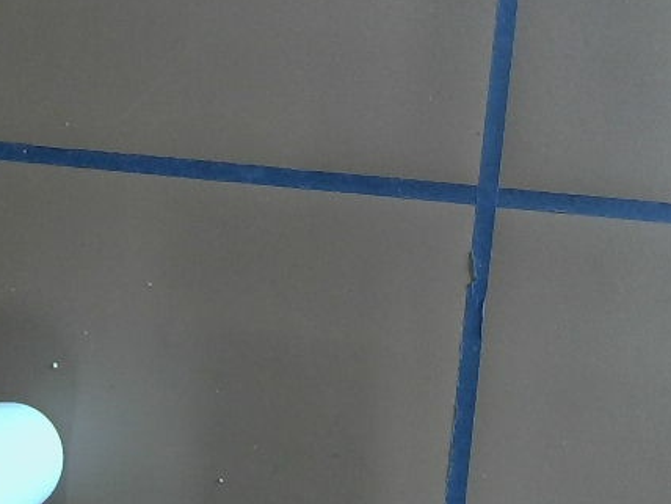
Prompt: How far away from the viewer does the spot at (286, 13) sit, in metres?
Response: 0.379 metres

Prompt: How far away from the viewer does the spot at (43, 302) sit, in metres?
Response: 0.392 metres

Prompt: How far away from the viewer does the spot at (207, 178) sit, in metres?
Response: 0.382 metres

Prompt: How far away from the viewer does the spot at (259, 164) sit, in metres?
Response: 0.378 metres

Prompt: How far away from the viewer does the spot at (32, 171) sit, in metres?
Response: 0.395 metres

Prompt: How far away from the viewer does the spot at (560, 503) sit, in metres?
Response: 0.351 metres

